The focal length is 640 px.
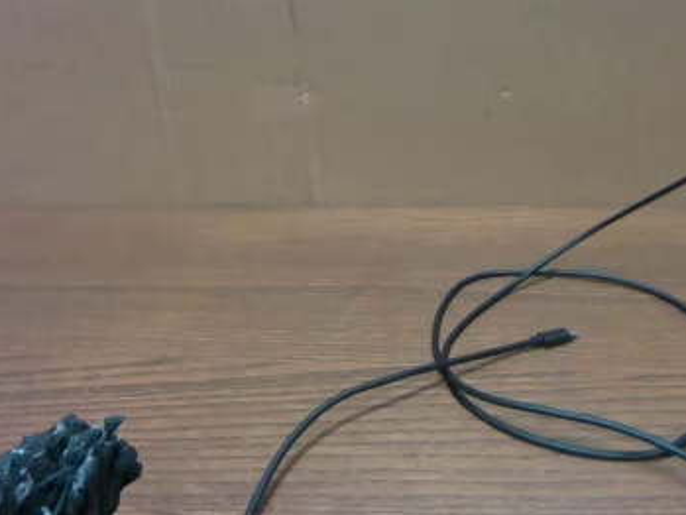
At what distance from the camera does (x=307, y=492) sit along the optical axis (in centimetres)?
33.5

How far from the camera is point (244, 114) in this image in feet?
2.095

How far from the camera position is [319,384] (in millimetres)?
410

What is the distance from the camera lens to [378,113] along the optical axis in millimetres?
608

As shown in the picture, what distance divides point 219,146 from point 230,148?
0.012 meters

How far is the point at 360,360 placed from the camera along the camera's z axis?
1.395 ft

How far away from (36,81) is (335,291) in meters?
0.396

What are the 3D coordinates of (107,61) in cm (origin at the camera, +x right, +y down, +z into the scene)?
(-22.6, -19.1, 64.4)

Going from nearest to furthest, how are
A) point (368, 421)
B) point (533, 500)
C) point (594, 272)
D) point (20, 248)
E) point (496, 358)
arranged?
point (533, 500)
point (368, 421)
point (496, 358)
point (594, 272)
point (20, 248)

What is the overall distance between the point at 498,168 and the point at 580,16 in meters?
0.158

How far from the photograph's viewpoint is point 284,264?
1.832 ft

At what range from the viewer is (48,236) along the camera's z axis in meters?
0.659

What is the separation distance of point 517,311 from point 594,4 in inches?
11.13

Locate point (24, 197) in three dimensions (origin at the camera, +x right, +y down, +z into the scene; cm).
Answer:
(-34.0, -6.6, 73.7)

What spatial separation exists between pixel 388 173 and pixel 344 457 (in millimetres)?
342

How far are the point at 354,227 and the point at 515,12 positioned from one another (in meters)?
0.244

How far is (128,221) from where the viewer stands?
0.675 meters

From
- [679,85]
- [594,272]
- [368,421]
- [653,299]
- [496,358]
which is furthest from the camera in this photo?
[679,85]

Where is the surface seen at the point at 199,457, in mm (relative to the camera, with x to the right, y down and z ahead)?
(-76, 109, 368)

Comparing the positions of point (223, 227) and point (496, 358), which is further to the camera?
point (223, 227)

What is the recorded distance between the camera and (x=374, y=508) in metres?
0.321

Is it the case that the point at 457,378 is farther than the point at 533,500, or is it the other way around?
the point at 457,378

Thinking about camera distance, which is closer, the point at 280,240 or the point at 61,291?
the point at 61,291
